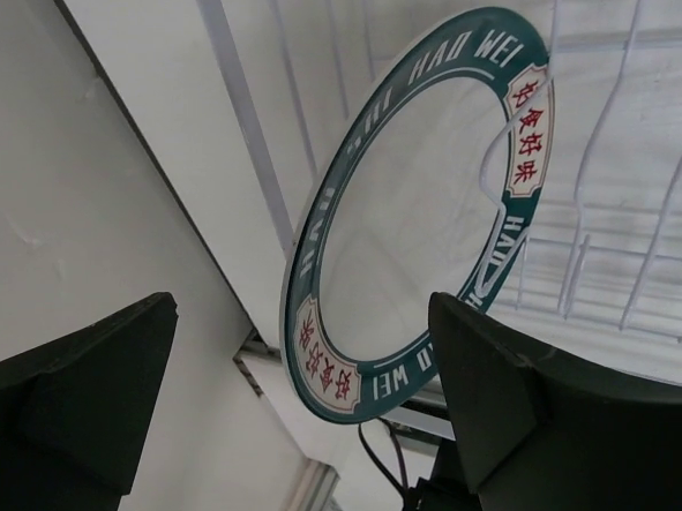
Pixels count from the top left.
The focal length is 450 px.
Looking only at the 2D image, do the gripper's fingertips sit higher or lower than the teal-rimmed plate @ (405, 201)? lower
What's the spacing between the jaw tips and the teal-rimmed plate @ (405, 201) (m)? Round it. around 0.07 metres
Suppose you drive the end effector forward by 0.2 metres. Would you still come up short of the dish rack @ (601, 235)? nope
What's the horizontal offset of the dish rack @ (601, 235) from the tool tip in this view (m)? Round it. 0.17 metres right
